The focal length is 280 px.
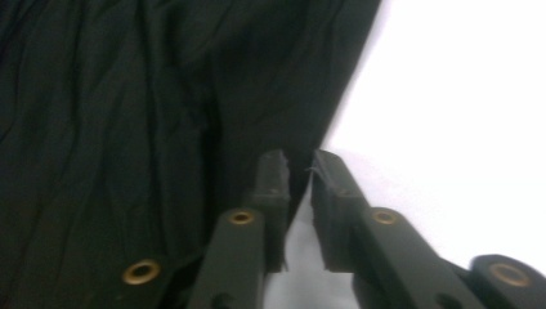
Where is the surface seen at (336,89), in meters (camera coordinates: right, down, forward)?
(0.033, -0.034, 0.146)

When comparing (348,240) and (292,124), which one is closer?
(348,240)

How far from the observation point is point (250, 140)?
15.5 cm

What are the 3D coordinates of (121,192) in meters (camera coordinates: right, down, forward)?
(-0.088, 0.022, 0.162)

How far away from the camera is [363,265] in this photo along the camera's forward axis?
6.7cm

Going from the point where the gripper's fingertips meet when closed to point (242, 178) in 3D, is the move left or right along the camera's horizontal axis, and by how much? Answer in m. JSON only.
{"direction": "left", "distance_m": 0.025}

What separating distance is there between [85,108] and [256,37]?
0.12 meters

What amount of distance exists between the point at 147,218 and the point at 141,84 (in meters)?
0.08

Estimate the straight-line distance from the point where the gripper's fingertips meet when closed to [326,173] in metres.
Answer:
0.02

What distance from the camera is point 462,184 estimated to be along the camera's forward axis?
130mm

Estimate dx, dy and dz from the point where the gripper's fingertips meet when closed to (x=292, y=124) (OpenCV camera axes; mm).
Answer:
(2, -23, 38)

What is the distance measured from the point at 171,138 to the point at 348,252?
0.397 feet

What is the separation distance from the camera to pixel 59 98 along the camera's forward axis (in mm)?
180

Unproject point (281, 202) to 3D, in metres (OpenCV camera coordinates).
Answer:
(0.002, 0.013, 0.075)

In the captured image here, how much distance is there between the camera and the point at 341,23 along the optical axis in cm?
15.5

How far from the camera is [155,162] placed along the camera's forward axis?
0.524 feet

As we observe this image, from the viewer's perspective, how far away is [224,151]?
0.16 meters

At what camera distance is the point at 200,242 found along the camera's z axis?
0.481ft

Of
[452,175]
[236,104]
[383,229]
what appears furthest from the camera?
[236,104]

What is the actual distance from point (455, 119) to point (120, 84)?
7.55 inches

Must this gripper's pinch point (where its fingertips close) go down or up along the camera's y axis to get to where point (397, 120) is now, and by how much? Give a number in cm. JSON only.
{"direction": "up", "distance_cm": 2.4}

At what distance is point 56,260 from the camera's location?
161 millimetres

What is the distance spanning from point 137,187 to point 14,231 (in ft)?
0.27

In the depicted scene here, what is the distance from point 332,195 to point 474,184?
93 mm

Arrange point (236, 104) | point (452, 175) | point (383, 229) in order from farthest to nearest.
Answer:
point (236, 104), point (452, 175), point (383, 229)

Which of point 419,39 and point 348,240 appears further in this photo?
point 419,39
